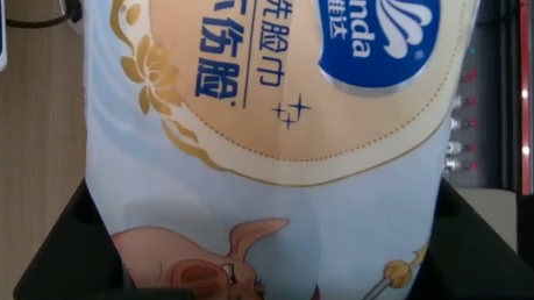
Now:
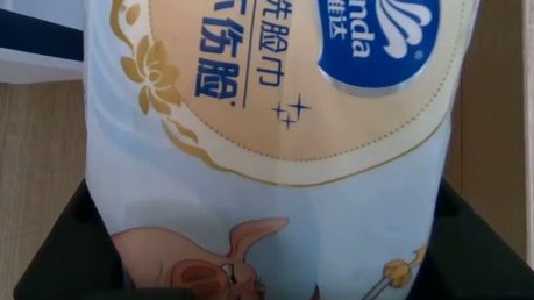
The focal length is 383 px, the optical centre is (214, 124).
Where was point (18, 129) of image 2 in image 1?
out of view
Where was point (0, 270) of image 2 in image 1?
out of view
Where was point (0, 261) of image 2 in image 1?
out of view
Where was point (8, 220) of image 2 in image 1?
out of view
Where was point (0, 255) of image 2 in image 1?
out of view
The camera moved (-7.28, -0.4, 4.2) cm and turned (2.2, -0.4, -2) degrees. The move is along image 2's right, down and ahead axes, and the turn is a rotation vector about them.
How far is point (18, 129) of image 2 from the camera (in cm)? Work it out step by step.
Same point in image 1: out of view, so can't triangulate
Depth by eye ≈ 19.1 cm
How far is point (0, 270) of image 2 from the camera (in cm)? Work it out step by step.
Same point in image 1: out of view, so can't triangulate
Depth by eye ≈ 18.4 cm
